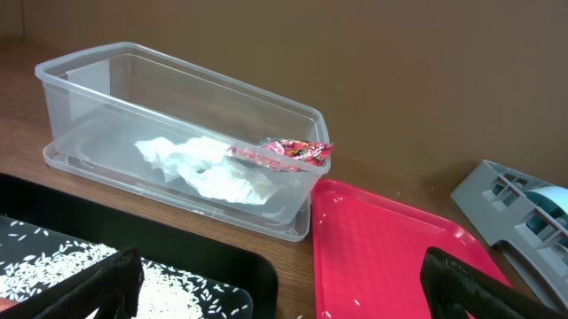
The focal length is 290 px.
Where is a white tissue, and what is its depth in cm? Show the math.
Location: (196, 160)
Endpoints: (136, 142), (274, 192)
Size in the image = sqrt((274 - 136)^2 + (192 - 142)^2) = 147 px
Actual size ≈ 16.0 cm
Depth = focal length * actual size / size in the image = 290 * 16.0 / 147 = 31.6 cm
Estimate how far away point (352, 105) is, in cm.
58.7
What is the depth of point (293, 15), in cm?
51.4
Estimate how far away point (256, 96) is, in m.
0.448
